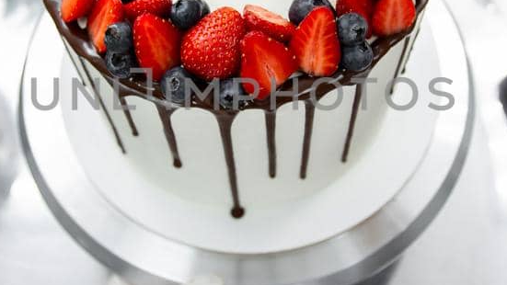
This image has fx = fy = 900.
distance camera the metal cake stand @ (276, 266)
It's 0.496 metres away.
